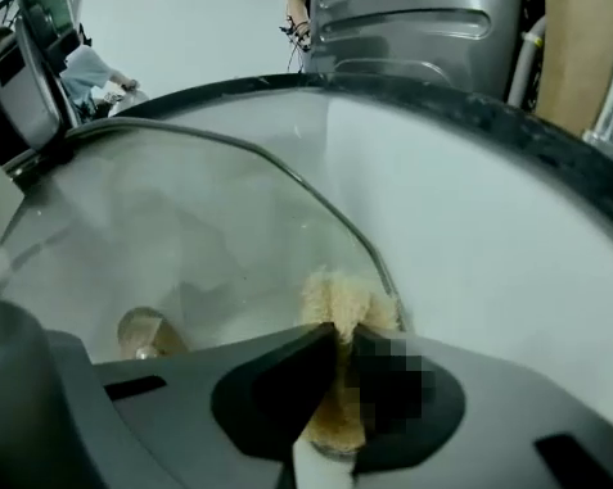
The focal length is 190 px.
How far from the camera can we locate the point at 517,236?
54 millimetres

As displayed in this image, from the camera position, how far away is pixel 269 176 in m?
0.174

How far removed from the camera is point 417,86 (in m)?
0.069

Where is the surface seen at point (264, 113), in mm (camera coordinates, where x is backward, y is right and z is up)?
(-156, -42, 117)

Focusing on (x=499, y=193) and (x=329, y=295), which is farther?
(x=329, y=295)

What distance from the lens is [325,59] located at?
38.0 centimetres

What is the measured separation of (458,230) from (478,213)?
1.5 cm

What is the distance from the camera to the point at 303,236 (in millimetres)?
174

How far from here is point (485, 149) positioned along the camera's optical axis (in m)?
0.058

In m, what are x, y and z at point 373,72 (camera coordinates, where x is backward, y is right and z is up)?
(-0.300, 0.124, 0.356)

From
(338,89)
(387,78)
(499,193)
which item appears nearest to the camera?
(499,193)

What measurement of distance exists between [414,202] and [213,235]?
158 mm

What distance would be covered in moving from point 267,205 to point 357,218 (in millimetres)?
81

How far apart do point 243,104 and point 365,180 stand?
0.127 meters

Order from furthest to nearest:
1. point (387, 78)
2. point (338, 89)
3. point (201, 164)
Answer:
point (201, 164) → point (338, 89) → point (387, 78)

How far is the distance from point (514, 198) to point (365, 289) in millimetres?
92

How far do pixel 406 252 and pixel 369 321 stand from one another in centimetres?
5.2

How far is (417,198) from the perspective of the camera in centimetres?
10.2

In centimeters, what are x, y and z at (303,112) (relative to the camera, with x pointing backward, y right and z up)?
(-16.2, -0.6, 12.4)

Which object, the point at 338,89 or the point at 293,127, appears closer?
the point at 338,89

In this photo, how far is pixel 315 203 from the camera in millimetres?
180

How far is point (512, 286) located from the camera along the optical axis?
0.192 feet
